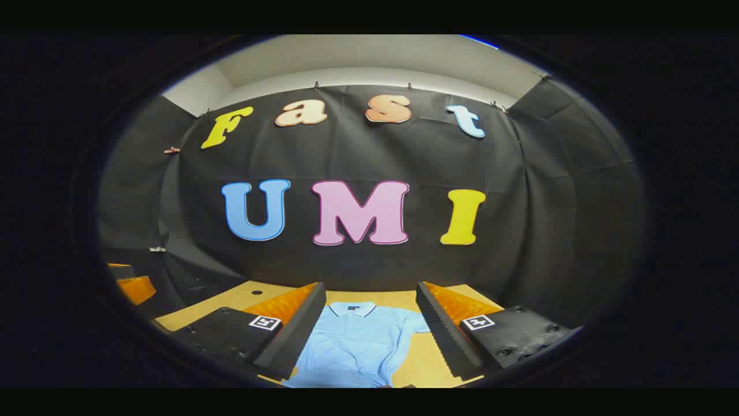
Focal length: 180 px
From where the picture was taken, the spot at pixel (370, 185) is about 644 mm away.
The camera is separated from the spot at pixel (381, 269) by 733 mm.
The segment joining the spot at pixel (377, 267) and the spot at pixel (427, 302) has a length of 637 mm.
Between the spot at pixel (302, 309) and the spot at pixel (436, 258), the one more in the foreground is the spot at pixel (302, 309).
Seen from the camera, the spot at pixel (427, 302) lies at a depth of 111 mm.
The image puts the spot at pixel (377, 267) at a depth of 729 mm.
